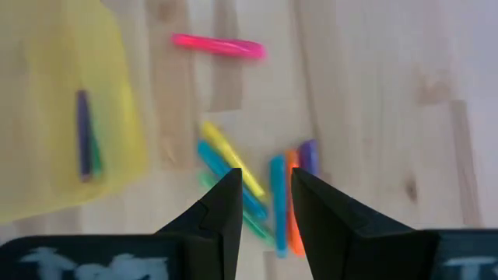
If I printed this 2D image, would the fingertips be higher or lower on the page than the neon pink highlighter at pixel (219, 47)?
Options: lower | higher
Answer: lower
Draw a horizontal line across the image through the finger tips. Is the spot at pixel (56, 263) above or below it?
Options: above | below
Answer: below
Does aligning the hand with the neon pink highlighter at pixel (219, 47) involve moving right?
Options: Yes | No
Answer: No
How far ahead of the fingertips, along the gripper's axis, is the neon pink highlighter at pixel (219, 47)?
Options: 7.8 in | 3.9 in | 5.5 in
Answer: 5.5 in
